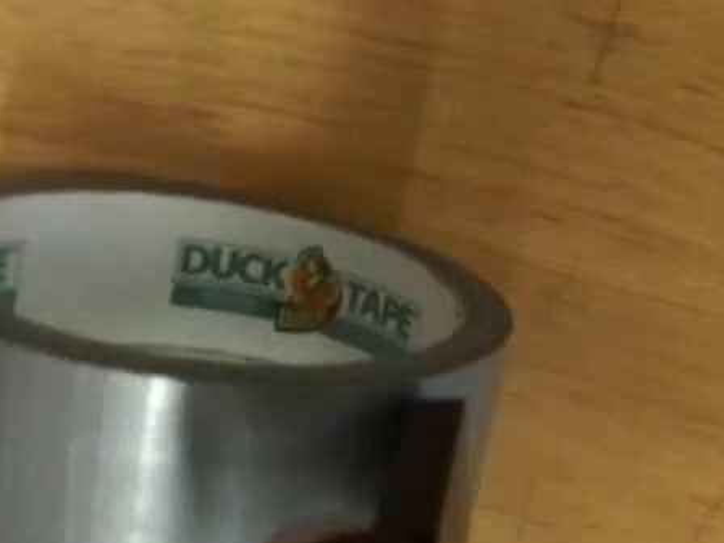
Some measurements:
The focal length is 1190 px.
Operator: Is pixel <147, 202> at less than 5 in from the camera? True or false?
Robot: false
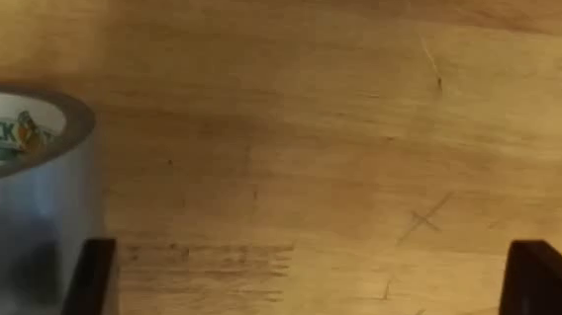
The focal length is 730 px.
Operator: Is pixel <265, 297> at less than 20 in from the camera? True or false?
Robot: true
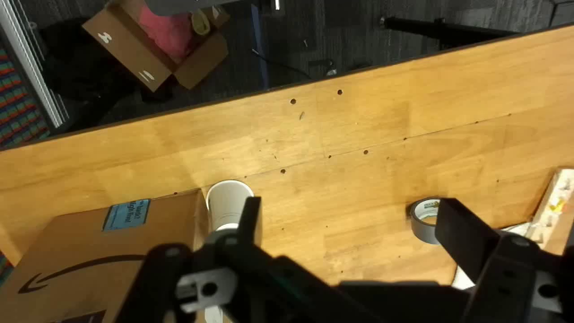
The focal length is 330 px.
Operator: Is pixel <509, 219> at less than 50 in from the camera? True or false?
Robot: true
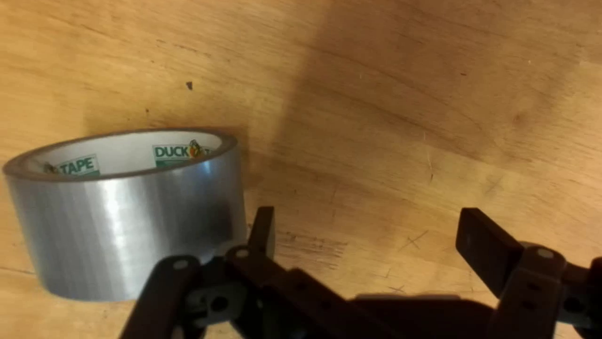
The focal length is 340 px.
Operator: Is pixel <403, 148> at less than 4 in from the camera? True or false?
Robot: false
